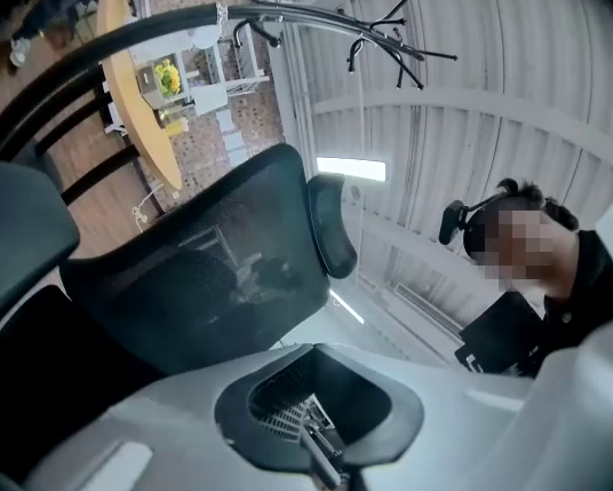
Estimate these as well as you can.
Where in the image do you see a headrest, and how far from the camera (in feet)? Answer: (333, 228), 1.7 ft
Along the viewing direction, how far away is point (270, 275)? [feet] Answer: About 1.3 ft.
